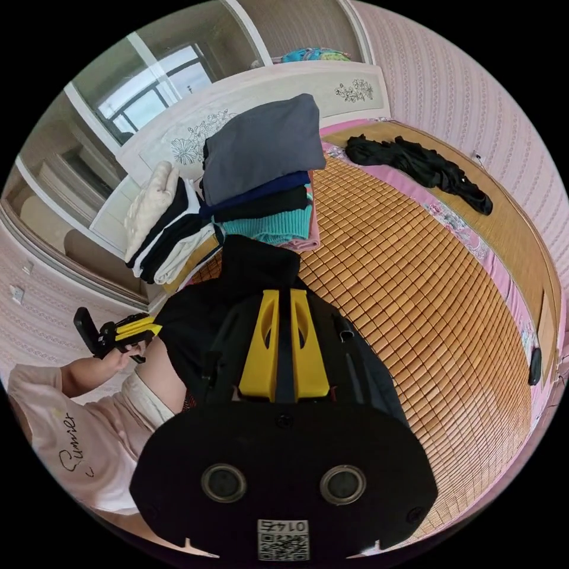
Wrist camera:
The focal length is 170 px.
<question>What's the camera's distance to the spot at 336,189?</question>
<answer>Its depth is about 50.4 cm.</answer>
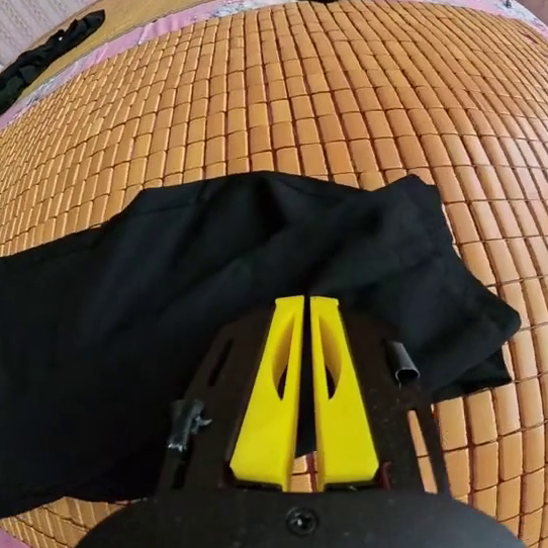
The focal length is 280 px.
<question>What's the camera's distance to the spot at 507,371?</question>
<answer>Its depth is about 14.8 cm.</answer>
